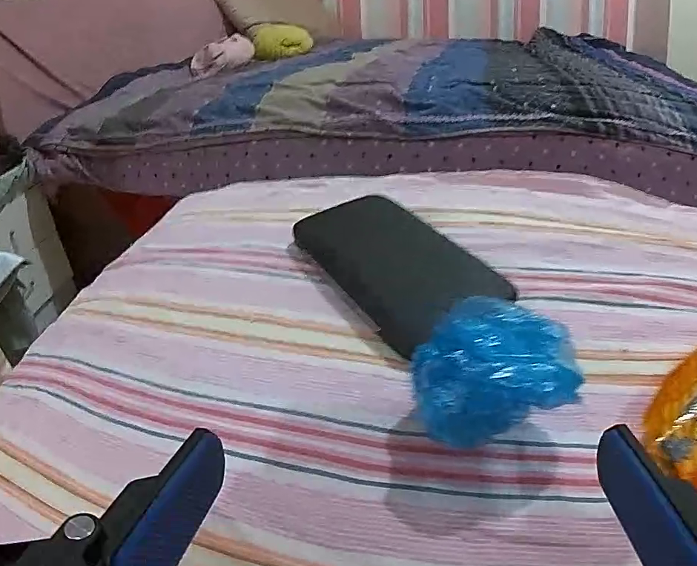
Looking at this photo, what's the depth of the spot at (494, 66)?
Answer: 98.8 centimetres
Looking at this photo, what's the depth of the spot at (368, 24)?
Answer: 243.4 centimetres
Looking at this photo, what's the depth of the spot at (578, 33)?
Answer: 207.7 centimetres
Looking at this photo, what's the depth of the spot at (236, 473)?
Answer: 17.9 centimetres
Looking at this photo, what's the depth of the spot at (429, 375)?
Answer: 16.9 centimetres
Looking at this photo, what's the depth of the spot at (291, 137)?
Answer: 83.1 centimetres
